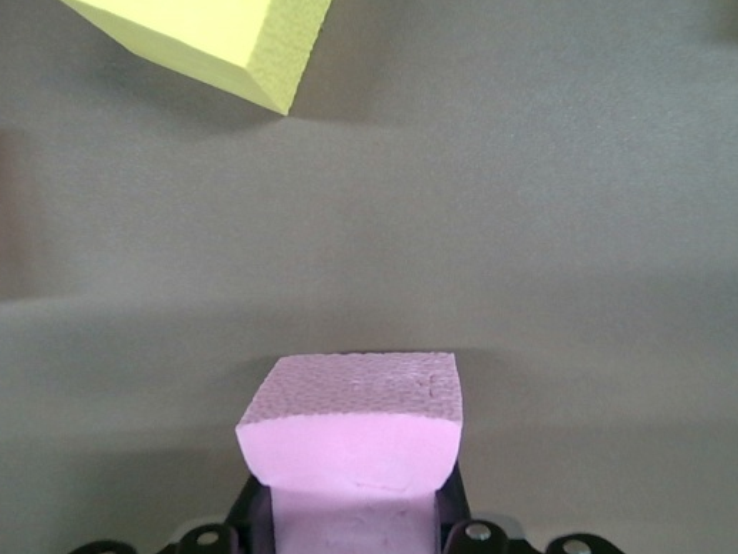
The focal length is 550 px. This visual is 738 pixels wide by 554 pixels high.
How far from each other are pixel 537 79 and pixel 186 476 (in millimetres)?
207

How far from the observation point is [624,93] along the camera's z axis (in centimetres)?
20.4

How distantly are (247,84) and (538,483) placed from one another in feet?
0.598

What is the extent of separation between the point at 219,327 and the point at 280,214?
0.165 feet

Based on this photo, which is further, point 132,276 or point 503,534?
point 132,276

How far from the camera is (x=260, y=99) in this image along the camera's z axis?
195 mm

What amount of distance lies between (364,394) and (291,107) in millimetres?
118

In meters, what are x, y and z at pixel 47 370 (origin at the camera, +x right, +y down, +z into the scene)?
(-0.128, 0.037, 0.223)

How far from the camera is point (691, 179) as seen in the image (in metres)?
0.204

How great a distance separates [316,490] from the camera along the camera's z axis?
0.132m

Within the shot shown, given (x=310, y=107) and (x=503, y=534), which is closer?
(x=503, y=534)

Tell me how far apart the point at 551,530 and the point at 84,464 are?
19.0 centimetres

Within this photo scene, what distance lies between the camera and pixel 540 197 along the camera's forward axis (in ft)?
0.681

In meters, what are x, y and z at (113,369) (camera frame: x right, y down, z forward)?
(-0.101, 0.037, 0.222)

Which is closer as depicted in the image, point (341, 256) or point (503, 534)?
point (503, 534)

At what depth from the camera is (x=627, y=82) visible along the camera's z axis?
0.667 feet

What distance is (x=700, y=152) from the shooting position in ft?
0.667

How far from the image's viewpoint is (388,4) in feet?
0.676

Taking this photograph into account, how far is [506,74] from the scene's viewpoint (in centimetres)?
20.6

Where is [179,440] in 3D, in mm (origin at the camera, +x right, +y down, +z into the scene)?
(-76, 65, 222)

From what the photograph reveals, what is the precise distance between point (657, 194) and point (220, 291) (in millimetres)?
172
